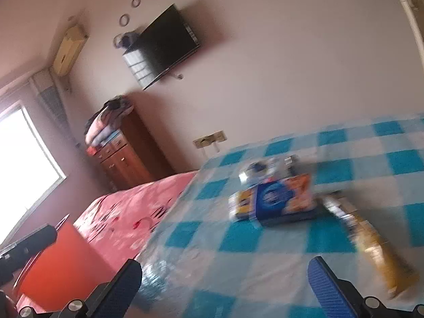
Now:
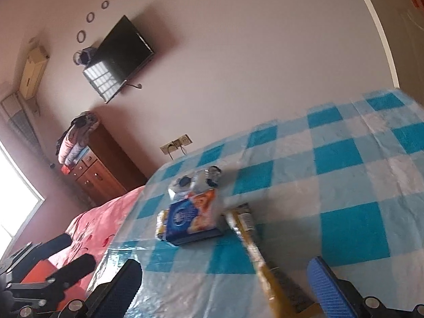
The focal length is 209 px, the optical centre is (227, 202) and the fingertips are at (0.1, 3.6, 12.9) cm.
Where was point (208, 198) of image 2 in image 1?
[304, 182]
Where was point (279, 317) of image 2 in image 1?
[395, 283]
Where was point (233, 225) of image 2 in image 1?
[335, 207]
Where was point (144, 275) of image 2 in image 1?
[218, 256]
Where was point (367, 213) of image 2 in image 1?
out of view
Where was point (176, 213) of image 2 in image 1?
[266, 193]
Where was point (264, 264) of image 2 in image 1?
[378, 238]
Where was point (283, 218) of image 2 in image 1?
[371, 206]
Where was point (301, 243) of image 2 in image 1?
[390, 228]
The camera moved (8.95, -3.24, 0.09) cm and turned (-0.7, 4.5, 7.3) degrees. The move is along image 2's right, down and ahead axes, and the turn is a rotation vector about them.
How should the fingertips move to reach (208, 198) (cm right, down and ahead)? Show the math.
In image 1: (304, 182)
Lens distortion: small
Without the rotation = (304, 182) rotated by (0.7, -4.5, -7.3) degrees = (283, 172)
Shift in x = 283 − 208 = 75 px
Pixels from centre = 283 − 227 = 56 px
Depth = (focal length × move right − pixels from centre × move ahead) ÷ shift = (209 × 8.95 − 56 × 0.09) ÷ 75 = (1870.55 − 5.04) ÷ 75 = 1865.51 ÷ 75 = 24.9 cm
Right of the camera = (x − centre x) × depth ÷ focal length = (208 − 227) × 24.9 ÷ 209 = -2.3 cm
Down from the camera = (y − centre y) × depth ÷ focal length = (198 − 202) × 24.9 ÷ 209 = -0.5 cm
Offset = (right, down, depth) − fingertips = (-2.3, -0.5, 24.9) − (0.1, 3.6, 12.9) = (-2.4, -4.1, 12.0) cm
Between the fingers? no
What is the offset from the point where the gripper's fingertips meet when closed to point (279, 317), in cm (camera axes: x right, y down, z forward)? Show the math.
In image 1: (395, 283)
Lens distortion: too large to triangulate
Depth ≈ 12.0 cm
Right of the camera ≈ 3.5 cm
Down from the camera ≈ 7.6 cm
Offset = (right, down, depth) − fingertips = (3.5, 7.6, 12.0) − (0.1, 3.6, 12.9) = (3.4, 4.0, -0.9) cm
Between the fingers? no
